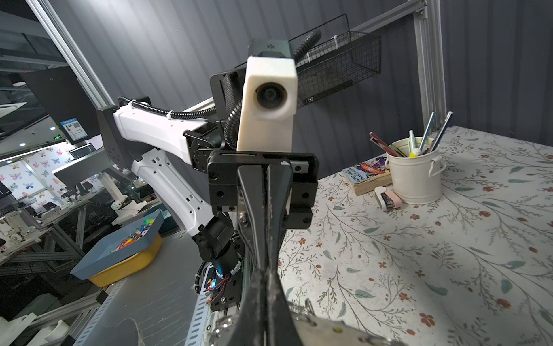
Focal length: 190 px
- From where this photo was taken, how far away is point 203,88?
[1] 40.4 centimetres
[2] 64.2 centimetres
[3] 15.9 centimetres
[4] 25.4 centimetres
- 2
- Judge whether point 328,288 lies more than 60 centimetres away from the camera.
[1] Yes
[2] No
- 2
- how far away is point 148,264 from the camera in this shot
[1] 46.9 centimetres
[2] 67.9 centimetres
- 2
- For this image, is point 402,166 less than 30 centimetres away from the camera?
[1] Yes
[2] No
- 2
